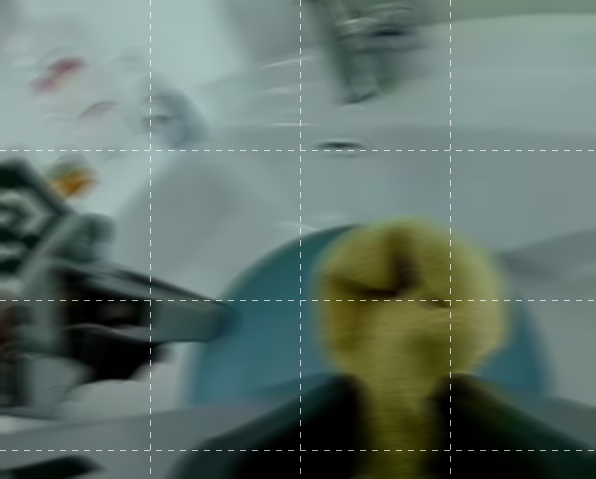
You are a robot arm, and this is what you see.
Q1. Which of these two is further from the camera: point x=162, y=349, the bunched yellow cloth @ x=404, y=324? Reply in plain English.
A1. Point x=162, y=349 is the farther one.

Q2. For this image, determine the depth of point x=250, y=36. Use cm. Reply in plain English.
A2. The depth is 47.1 cm.

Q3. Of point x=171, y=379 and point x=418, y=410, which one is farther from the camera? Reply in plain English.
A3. Point x=171, y=379 is the more distant one.

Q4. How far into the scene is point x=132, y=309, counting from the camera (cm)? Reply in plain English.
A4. I'd say 19.9 cm.

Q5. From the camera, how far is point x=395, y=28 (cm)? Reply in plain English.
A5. Roughly 21.0 cm from the viewpoint.

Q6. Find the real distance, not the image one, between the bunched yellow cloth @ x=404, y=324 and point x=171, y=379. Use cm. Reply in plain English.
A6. Best guess: 38.3 cm.

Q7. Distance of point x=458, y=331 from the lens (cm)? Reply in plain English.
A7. 7.9 cm.

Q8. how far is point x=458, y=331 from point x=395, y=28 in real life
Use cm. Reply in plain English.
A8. That's roughly 23.3 cm.

